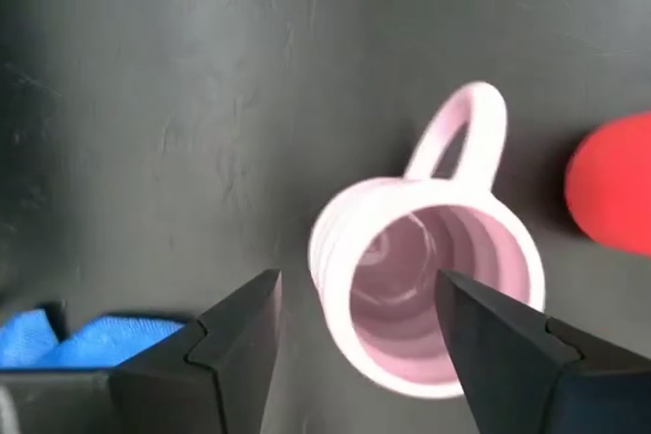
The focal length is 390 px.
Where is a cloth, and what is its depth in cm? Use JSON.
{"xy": [23, 345], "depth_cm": 21.2}
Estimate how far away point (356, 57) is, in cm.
23.3
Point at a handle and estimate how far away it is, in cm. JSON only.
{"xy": [473, 107], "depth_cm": 16.1}
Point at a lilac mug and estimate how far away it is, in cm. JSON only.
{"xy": [411, 224], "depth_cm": 24.1}
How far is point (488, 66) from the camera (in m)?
0.241
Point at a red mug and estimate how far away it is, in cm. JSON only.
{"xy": [637, 174], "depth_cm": 19.2}
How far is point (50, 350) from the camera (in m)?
0.220
